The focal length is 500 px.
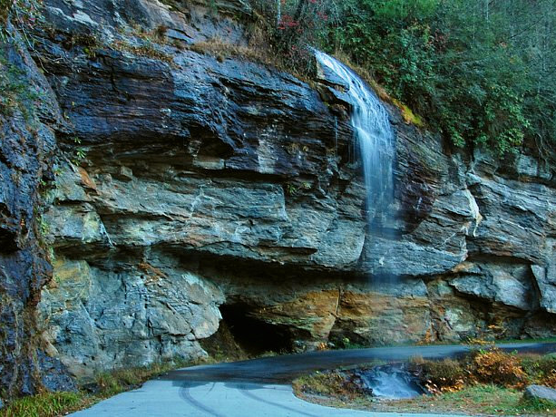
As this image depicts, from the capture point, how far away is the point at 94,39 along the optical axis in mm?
10328

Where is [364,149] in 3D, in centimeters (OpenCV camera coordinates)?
(246, -169, 1436)

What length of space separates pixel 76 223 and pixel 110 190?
3.53 feet

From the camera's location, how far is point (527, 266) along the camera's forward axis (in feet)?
64.7

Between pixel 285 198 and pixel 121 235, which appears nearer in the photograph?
pixel 121 235

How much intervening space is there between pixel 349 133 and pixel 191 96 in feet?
15.8

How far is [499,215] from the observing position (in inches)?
732

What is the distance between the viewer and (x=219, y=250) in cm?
1311

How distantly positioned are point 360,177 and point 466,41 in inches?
348

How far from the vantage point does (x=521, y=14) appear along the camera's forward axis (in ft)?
77.4

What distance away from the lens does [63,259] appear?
1075 cm

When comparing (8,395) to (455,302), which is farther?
(455,302)

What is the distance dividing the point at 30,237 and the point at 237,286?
8.02 metres

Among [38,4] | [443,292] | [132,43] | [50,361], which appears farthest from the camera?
[443,292]

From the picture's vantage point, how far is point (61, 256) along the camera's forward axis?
35.0 feet

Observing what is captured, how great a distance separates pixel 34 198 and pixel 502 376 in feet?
30.4

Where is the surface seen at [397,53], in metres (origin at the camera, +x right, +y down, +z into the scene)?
(4.24, -5.48, 17.83)

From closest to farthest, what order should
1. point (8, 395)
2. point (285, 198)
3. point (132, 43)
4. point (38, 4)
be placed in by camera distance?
point (8, 395), point (38, 4), point (132, 43), point (285, 198)

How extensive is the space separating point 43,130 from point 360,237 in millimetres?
9741

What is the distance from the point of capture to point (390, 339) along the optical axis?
1709cm

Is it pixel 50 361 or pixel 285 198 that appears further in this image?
pixel 285 198

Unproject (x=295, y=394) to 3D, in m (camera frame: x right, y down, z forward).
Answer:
(0.27, 2.93, 7.92)

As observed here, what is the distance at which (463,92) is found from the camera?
59.5 feet
